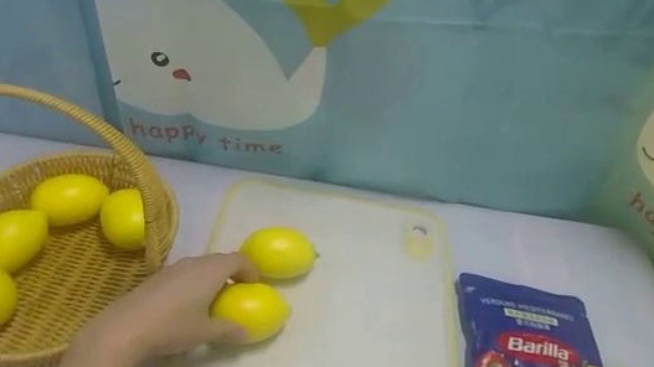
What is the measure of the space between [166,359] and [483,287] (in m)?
0.326

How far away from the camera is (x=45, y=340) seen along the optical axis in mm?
542

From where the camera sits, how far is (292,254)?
0.612 m

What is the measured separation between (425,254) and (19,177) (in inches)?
17.28

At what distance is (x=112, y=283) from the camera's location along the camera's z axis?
59.1cm

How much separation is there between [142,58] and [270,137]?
17.4 centimetres

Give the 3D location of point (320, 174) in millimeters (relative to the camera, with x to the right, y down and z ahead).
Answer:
(-9, -14, 743)

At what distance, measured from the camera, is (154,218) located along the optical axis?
1.565 ft

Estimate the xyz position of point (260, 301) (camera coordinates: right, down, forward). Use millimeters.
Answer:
(-61, 117, 564)

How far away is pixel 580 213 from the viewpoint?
2.612 feet

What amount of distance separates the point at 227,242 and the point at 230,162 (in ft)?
0.434

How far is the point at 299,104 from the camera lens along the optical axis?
24.40 inches

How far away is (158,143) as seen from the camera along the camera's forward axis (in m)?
0.709

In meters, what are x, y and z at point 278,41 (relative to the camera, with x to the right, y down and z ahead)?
(-0.046, -0.148, 0.540)

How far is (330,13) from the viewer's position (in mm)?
505

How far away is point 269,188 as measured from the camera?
728 mm
